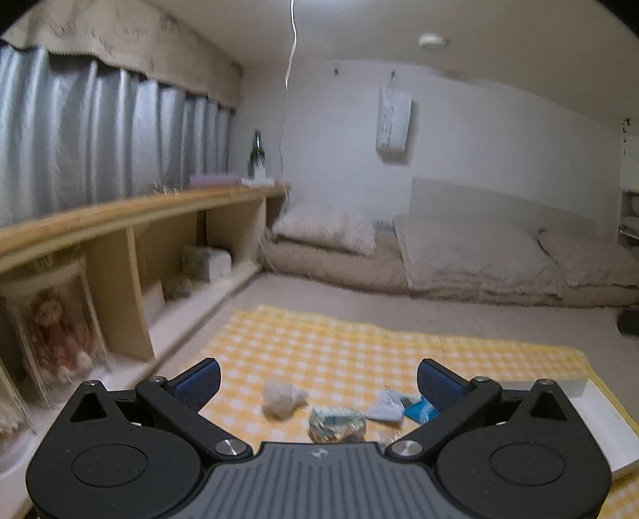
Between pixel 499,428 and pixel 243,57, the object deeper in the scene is pixel 243,57.
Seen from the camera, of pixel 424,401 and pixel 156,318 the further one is pixel 156,318.
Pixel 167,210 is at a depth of 496 mm.
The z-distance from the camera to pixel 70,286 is 374 mm.
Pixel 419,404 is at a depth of 498 mm.
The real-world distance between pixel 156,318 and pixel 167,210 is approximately 283 mm.
